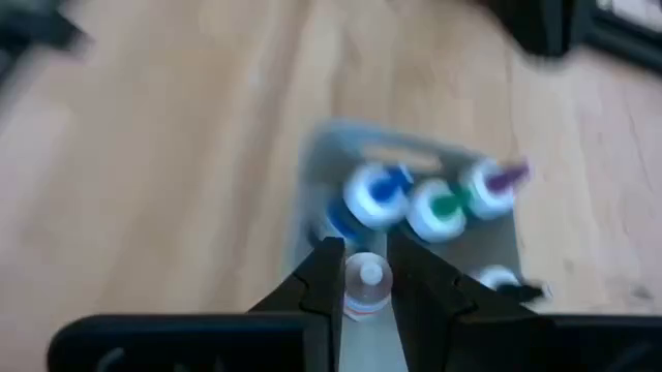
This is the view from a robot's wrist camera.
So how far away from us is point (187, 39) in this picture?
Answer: Close to 29.0 cm.
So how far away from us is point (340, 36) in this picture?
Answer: Close to 33.9 cm.
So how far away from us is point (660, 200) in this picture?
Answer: Close to 37.5 cm.
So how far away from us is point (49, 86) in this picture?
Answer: Close to 24.3 cm.
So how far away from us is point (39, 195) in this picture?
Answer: Close to 21.6 cm.
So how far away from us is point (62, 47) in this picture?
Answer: Close to 25.5 cm.
